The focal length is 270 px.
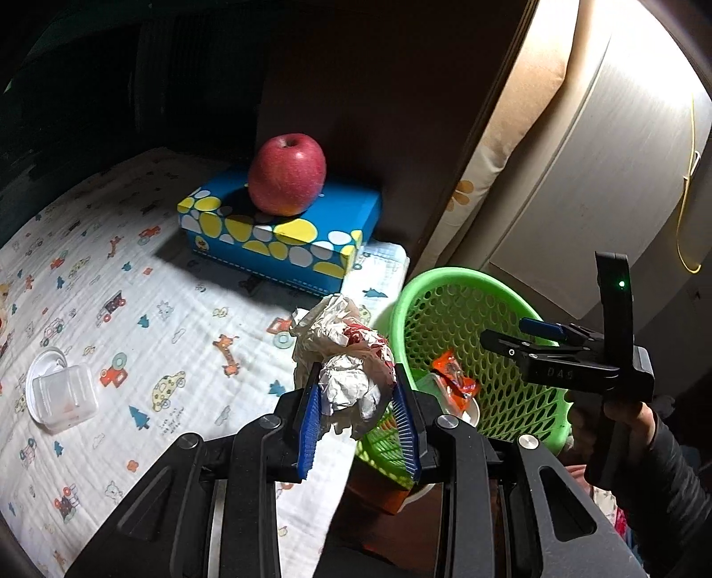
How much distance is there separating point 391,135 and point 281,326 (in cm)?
27.3

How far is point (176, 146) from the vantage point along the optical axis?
0.522 m

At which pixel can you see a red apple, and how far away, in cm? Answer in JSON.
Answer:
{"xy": [287, 174], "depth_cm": 23.1}

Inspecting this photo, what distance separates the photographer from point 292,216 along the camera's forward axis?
280mm

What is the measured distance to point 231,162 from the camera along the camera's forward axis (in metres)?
0.514

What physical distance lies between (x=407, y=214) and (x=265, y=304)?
0.234 m

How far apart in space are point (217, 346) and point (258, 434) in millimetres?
225

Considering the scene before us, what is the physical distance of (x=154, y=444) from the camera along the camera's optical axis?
0.587ft

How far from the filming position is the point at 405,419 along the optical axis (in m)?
0.085

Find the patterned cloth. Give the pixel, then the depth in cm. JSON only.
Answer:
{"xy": [133, 289], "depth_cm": 27.0}

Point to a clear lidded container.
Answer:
(66, 395)

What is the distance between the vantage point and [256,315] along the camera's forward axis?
0.295 m

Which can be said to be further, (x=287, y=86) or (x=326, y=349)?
(x=287, y=86)

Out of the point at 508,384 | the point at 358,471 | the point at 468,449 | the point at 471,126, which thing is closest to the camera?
the point at 468,449

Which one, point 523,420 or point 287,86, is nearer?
point 287,86

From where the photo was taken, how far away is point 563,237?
0.492 metres

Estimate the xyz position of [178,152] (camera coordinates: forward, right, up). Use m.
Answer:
(0.513, -0.449, 0.381)

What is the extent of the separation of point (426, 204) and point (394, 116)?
0.436 ft

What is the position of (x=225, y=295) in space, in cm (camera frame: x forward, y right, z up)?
(30.2, -15.5, 0.8)

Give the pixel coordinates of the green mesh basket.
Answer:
(445, 277)

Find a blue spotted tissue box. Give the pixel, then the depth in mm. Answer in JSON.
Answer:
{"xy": [285, 240], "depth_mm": 262}

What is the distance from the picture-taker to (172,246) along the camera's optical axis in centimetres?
33.0
